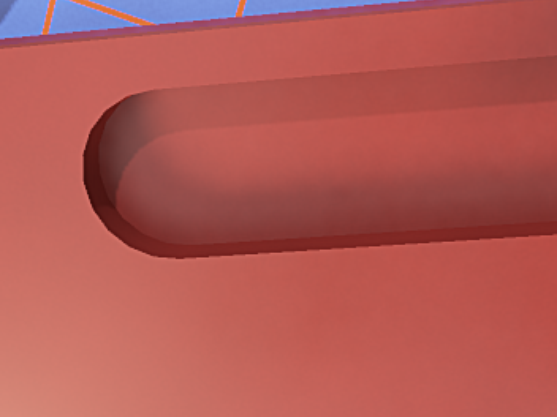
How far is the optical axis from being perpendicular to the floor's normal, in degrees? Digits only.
71
